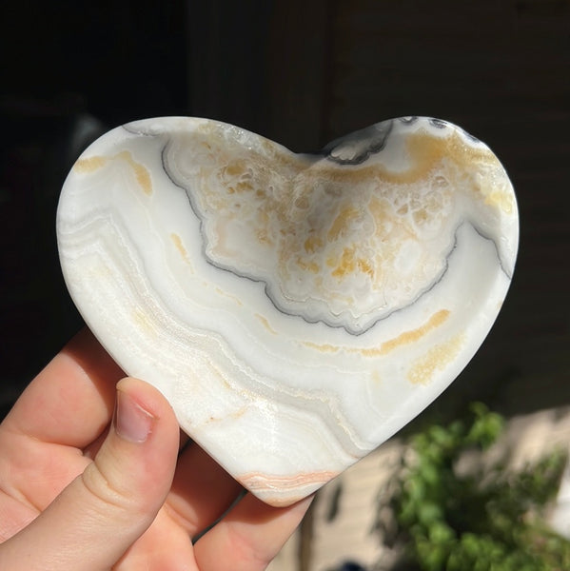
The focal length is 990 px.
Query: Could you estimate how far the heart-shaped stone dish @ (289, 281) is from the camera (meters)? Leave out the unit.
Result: 0.289
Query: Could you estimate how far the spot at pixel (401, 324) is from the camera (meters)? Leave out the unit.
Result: 0.286
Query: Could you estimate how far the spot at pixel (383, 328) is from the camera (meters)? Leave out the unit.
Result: 0.287
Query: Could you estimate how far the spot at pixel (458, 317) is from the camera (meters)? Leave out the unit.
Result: 0.282
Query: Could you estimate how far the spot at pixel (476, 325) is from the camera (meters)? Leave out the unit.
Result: 0.280
